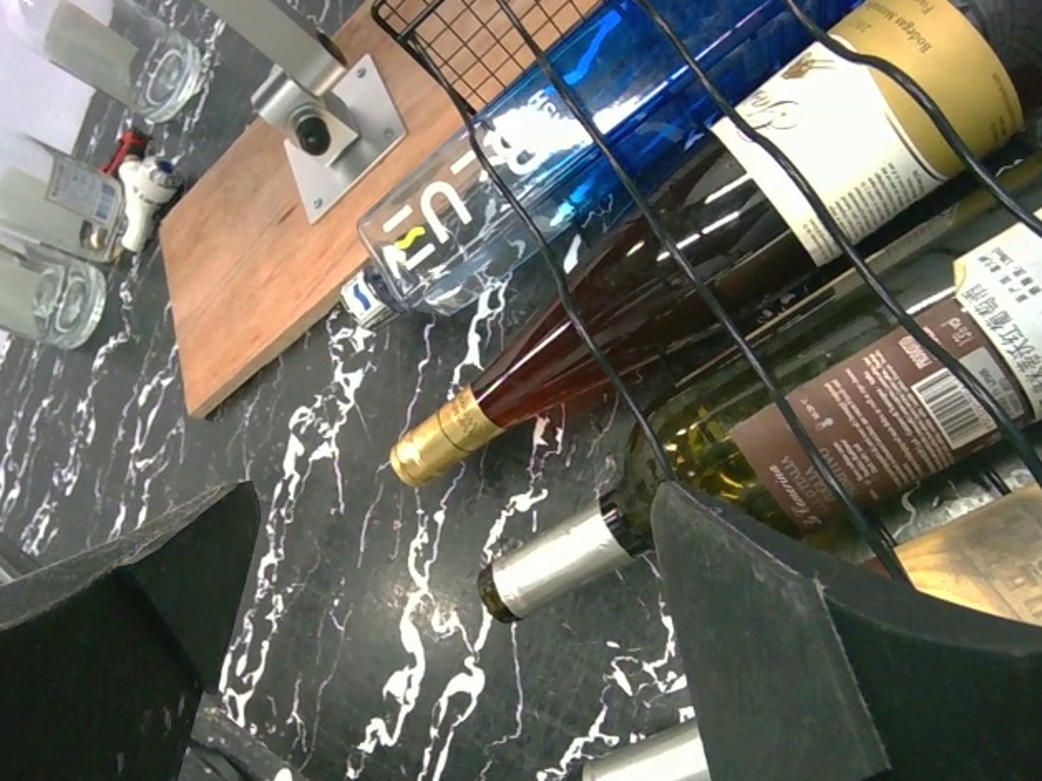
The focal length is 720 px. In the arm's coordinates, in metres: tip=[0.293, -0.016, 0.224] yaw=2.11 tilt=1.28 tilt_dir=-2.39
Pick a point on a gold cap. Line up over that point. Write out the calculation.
Gold cap: at (458, 428)
Going straight down, the gripper lands at: (733, 574)
Error right in the image: about -0.111 m
Error up in the image: about 0.075 m
Image right, in the arm's axes = (cos(yaw), sin(yaw)) = (cos(2.11), sin(2.11)) = (-0.513, 0.858)
Image up, in the arm's axes = (-sin(yaw), cos(yaw)) = (-0.858, -0.513)
Move = error right * image right + error up * image up = -0.111 * (-0.513, 0.858) + 0.075 * (-0.858, -0.513) = (-0.007, -0.134) m
Goal = tip + move = (0.293, -0.016) + (-0.007, -0.134) = (0.286, -0.150) m
Length of the move = sqrt((-0.007)^2 + (-0.134)^2) = 0.134 m
Lined up before the move (within 0.02 m)? 0.134 >= 0.02, so no
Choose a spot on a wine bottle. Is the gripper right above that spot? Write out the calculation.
Wine bottle: at (986, 55)
Going straight down, the gripper lands at: (733, 574)
Error right in the image: about 0.125 m
Error up in the image: about 0.155 m
Image right, in the arm's axes = (cos(yaw), sin(yaw)) = (cos(2.11), sin(2.11)) = (-0.513, 0.858)
Image up, in the arm's axes = (-sin(yaw), cos(yaw)) = (-0.858, -0.513)
Move = error right * image right + error up * image up = 0.125 * (-0.513, 0.858) + 0.155 * (-0.858, -0.513) = (-0.197, 0.028) m
Goal = tip + move = (0.293, -0.016) + (-0.197, 0.028) = (0.096, 0.012) m
Length of the move = sqrt((-0.197)^2 + 0.028^2) = 0.199 m
Lined up (within 0.02 m)? 0.199 >= 0.02, so no
